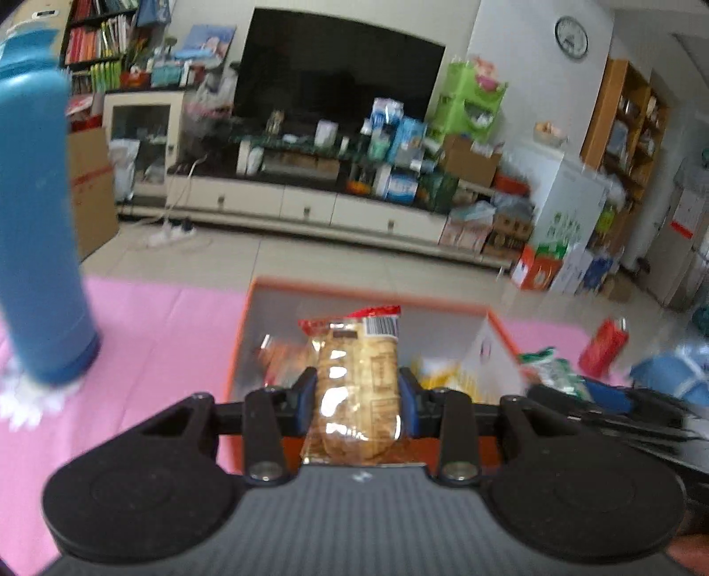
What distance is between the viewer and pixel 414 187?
154.4 cm

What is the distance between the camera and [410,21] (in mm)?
1516

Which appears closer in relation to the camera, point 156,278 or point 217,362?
point 217,362

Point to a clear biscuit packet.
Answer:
(359, 380)

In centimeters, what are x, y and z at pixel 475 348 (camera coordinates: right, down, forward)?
(14.5, 7.1, 41.6)

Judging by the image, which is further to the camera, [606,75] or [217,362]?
[606,75]

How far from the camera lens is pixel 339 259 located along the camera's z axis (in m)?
1.532

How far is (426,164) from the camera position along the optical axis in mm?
1546

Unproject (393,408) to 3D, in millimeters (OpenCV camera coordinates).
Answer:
(11, 45, 126)

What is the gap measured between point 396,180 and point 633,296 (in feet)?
9.254

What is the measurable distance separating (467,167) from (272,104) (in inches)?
42.54

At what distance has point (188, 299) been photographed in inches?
16.78

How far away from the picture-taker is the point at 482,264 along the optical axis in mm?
1872

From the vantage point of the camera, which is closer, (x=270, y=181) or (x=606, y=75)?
(x=270, y=181)

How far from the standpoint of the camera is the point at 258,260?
1354 mm

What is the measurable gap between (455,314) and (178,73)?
5.380ft

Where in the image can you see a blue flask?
(37, 231)

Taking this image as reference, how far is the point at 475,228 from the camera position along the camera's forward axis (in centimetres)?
166.2

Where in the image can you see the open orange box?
(248, 323)

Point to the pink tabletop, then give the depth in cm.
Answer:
[155, 354], 33.1 cm

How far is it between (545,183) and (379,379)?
1.947 metres
